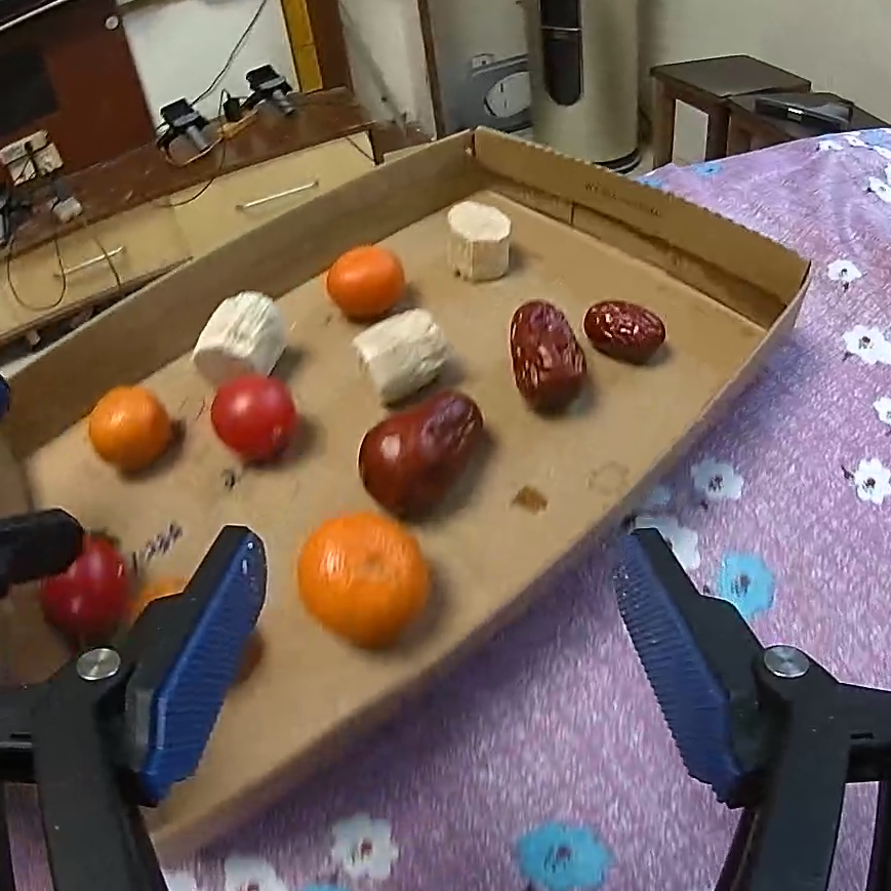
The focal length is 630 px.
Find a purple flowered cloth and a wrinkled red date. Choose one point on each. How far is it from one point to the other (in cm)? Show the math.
Purple flowered cloth: pixel (417, 866), depth ≈ 13.0 cm
Wrinkled red date: pixel (549, 357), depth ≈ 21.8 cm
Offset in the image plane ≈ 14.3 cm
Depth offset = 21.8 - 13.0 = 8.8 cm
Distance = sqrt(offset in the image plane^2 + depth offset^2) = sqrt(14.3^2 + 8.8^2) = 16.8 cm
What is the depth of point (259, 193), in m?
1.631
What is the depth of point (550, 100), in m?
1.836
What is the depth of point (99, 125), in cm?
170.5
